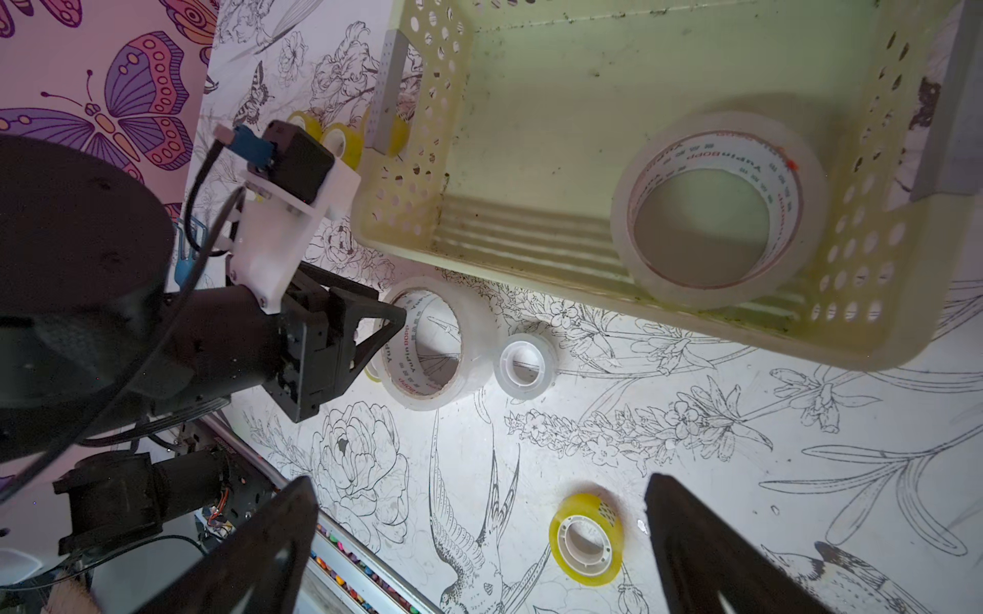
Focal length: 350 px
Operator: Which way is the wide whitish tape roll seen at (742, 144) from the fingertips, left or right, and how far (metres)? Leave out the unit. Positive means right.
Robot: 0.140
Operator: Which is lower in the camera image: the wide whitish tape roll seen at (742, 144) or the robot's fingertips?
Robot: the robot's fingertips
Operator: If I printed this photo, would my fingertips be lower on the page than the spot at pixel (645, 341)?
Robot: yes
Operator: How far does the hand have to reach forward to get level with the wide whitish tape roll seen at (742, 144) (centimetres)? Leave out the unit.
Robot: 14.3
